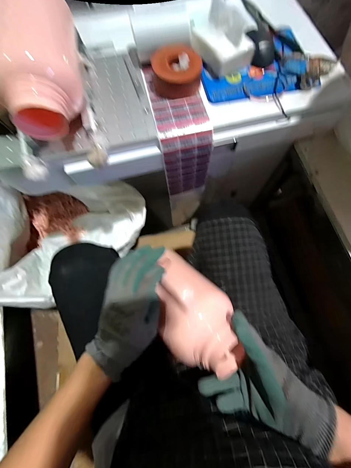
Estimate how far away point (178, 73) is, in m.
0.412
